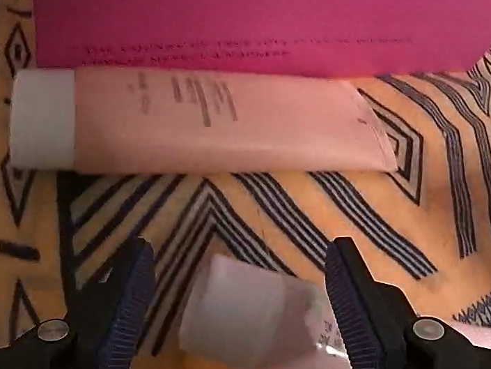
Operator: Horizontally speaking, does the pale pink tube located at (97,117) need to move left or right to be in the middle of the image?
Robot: right
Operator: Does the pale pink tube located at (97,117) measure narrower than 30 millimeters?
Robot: no
